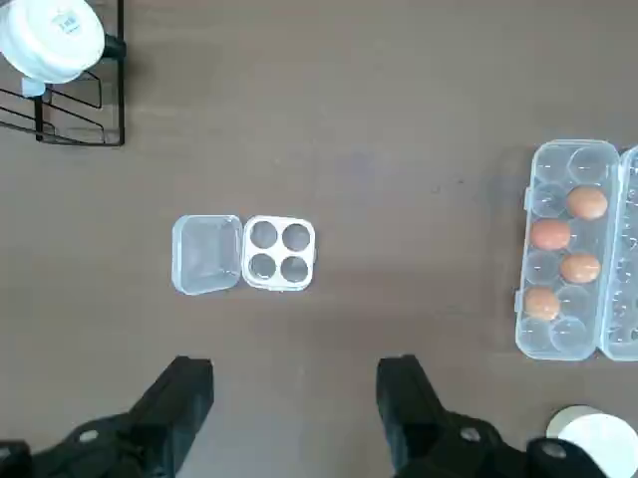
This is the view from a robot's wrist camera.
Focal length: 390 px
Length of the straight line joining the white bowl near x=598, y=438 and the small tray near x=280, y=254?
Answer:
~0.518 m
I'd like the distance from the camera to the small tray near x=280, y=254.
Answer:
~0.551 m
What's the length of the vector from the long tray near x=560, y=250 to the surface at x=352, y=343?
Answer:
~0.325 m
how far away is the white bowl near x=598, y=438 from the camera in this shot
Answer:
~0.538 m
